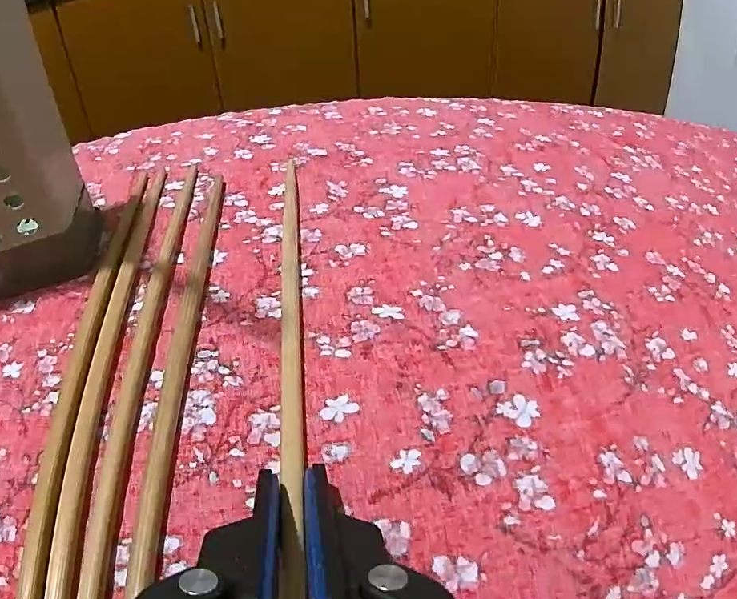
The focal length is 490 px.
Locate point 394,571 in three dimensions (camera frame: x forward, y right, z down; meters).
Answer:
(0.078, 0.006, 0.047)

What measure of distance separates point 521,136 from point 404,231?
0.141 metres

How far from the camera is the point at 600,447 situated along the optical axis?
0.446ft

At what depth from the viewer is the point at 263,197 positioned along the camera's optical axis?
0.773 feet

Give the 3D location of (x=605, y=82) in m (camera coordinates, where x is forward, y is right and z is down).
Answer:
(1.432, 0.823, -0.750)

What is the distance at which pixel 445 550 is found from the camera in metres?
0.114

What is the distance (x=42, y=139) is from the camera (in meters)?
0.164

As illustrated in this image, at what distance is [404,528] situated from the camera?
0.119 m

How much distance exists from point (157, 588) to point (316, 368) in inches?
3.79

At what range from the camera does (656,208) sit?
24.4 cm

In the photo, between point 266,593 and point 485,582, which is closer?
point 266,593

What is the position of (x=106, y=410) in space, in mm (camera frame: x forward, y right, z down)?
(143, -86, 35)

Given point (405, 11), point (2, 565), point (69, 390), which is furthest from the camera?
point (405, 11)

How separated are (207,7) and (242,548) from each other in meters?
1.319

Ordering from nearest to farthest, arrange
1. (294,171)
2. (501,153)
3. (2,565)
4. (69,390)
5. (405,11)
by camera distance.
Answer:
(2,565) < (69,390) < (294,171) < (501,153) < (405,11)

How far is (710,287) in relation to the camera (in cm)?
19.6

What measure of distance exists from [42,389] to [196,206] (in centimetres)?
11.9

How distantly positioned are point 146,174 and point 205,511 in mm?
206

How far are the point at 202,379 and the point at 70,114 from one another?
4.464ft

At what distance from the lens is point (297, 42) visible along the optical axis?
1191 millimetres

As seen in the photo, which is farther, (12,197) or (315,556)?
(12,197)

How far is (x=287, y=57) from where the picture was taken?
3.980ft

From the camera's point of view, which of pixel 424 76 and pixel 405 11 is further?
pixel 424 76
